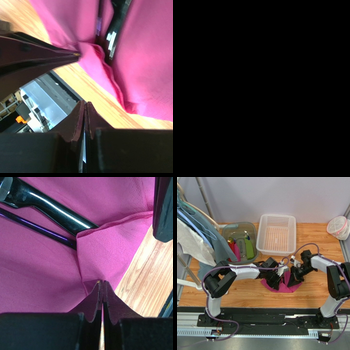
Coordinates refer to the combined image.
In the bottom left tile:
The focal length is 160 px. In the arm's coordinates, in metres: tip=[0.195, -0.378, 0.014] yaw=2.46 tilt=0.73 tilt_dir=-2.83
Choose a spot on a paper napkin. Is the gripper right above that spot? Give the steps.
Paper napkin: at (1, 267)
Going straight down, the gripper lands at: (101, 283)
Offset right in the picture ≈ -0.080 m
Offset up in the picture ≈ 0.027 m
Picture right, in the arm's axes = (cos(yaw), sin(yaw)) = (cos(2.46), sin(2.46)) = (-0.777, 0.630)
Picture up, in the arm's axes = (-sin(yaw), cos(yaw)) = (-0.630, -0.777)
Move = offset right × picture right + offset up × picture up = -0.080 × (-0.777, 0.630) + 0.027 × (-0.630, -0.777) = (0.045, -0.071) m
Goal = tip + move = (0.195, -0.378) + (0.045, -0.071) = (0.240, -0.449) m
Length of the move = √(0.045² + (-0.071)²) = 0.084 m
Lined up (within 0.02 m)? 0.084 ≥ 0.02, so no
